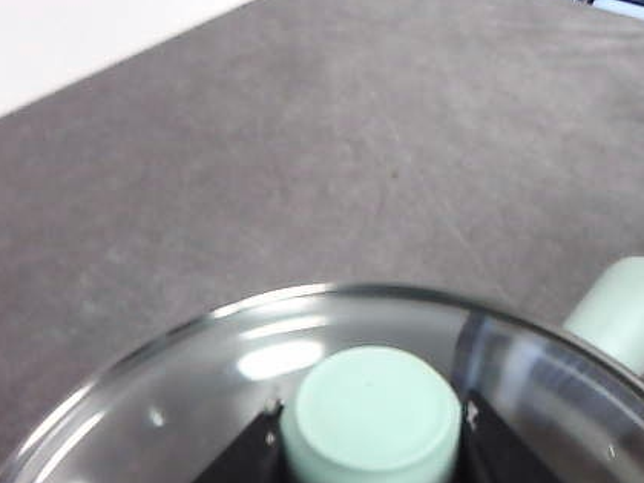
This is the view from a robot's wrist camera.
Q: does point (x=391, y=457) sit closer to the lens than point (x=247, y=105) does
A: Yes.
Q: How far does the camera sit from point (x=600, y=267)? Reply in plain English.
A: From where the picture was taken, point (x=600, y=267) is about 0.412 meters away.
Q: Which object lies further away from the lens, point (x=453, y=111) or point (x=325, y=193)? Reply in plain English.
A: Checking point (x=453, y=111) against point (x=325, y=193), the farther from the camera turns out to be point (x=453, y=111).
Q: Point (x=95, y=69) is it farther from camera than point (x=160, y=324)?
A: Yes.
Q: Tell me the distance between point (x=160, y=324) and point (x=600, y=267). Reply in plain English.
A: distance from point (x=160, y=324) to point (x=600, y=267) is roughly 0.259 meters
